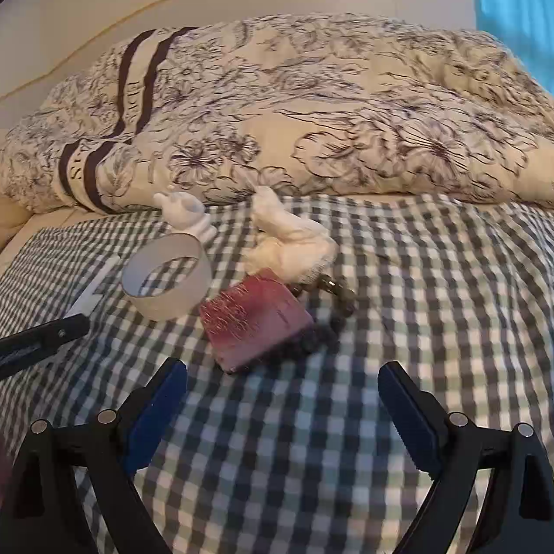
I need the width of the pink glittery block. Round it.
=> 0.07 metres
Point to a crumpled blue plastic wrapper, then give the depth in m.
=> No crumpled blue plastic wrapper visible
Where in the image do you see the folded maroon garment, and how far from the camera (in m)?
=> No folded maroon garment in view
